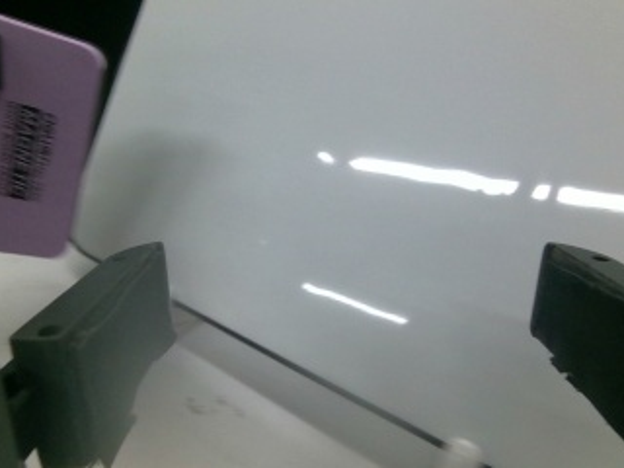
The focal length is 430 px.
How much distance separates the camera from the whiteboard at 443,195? 17.3 cm
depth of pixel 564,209 15.1 cm
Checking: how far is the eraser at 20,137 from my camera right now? 19.5 cm
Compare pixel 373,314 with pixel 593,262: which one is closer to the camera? Pixel 593,262
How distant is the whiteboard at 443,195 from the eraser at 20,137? 19.2 cm
